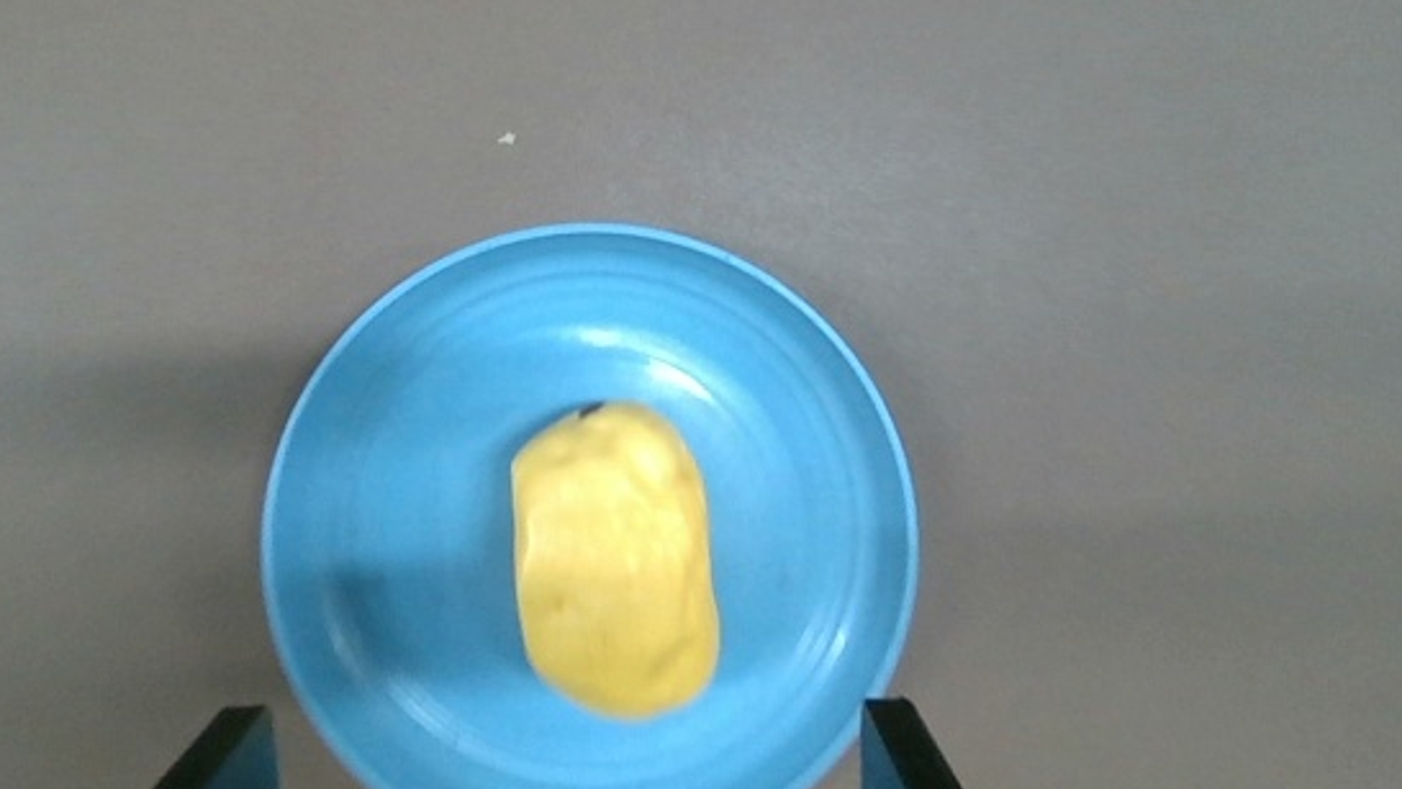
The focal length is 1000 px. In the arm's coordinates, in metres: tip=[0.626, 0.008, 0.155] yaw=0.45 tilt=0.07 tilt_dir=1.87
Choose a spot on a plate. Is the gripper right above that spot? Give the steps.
Plate: pixel (535, 325)
Going straight down, the gripper lands at: (587, 564)
Error right in the picture ≈ -0.015 m
Error up in the picture ≈ 0.065 m
Picture right, in the arm's axes = (cos(yaw), sin(yaw)) = (cos(0.45), sin(0.45)) = (0.900, 0.435)
Picture up, in the arm's axes = (-sin(yaw), cos(yaw)) = (-0.435, 0.900)
Move = error right · picture right + error up · picture up = -0.015 · (0.900, 0.435) + 0.065 · (-0.435, 0.900) = (-0.042, 0.052) m
Goal = tip + move = (0.626, 0.008) + (-0.042, 0.052) = (0.584, 0.060) m
Length of the move = √((-0.042)² + 0.052²) = 0.067 m
Lined up (within 0.02 m)? 0.067 ≥ 0.02, so no
